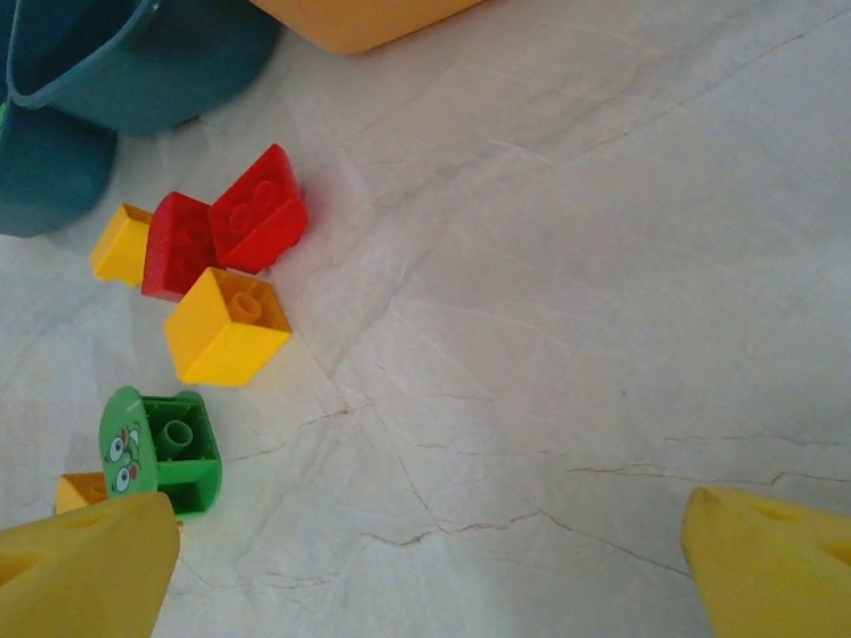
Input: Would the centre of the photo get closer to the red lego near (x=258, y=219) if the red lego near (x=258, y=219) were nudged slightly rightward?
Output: Yes.
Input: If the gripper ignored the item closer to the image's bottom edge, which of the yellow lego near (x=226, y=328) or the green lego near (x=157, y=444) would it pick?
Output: The yellow lego.
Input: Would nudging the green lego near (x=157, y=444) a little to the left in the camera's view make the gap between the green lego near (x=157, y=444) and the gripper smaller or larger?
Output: Larger.
